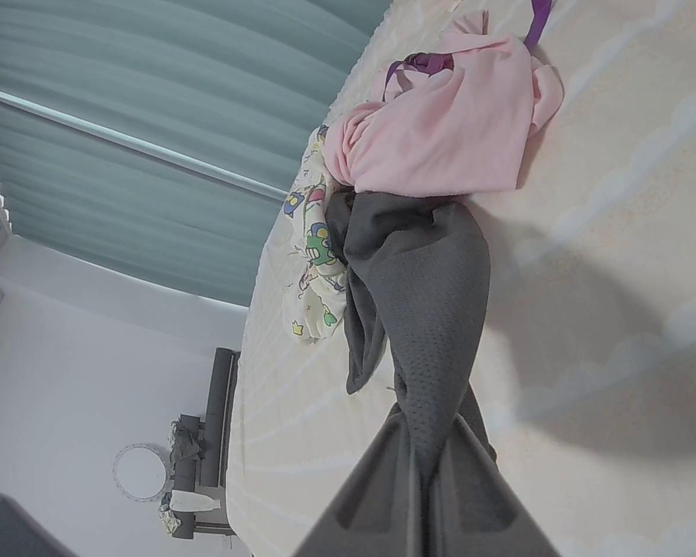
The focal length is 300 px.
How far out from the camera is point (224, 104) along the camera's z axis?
57.06 inches

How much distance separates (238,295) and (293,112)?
197.4 centimetres

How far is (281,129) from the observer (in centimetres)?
157.6

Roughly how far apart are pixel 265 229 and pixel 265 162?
0.586 metres

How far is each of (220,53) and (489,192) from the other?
1.622m

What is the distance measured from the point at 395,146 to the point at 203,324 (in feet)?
10.058

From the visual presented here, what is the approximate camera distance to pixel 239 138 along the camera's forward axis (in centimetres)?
161.9

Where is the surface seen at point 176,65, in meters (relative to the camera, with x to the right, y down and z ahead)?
(-0.907, -1.017, 1.254)

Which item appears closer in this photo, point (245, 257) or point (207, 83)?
point (207, 83)

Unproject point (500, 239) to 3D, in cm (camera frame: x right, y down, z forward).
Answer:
(9.7, -2.5, 17.8)

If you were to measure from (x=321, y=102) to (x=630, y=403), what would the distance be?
5.496 ft

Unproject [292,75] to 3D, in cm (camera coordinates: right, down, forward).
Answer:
(-31.1, -97.3, 132.3)

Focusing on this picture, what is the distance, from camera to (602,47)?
11.6cm

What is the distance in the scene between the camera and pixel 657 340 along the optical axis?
0.080 meters

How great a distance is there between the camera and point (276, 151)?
1690 millimetres

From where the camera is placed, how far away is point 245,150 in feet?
5.511

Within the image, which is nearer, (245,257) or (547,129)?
(547,129)

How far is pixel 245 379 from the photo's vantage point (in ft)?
4.050

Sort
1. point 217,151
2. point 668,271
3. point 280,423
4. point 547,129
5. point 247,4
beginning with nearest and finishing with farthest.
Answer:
point 668,271 < point 547,129 < point 280,423 < point 247,4 < point 217,151

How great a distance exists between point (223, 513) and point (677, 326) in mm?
3057

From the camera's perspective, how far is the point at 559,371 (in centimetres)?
12.1

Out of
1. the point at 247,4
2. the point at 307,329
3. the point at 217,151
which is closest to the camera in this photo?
the point at 307,329
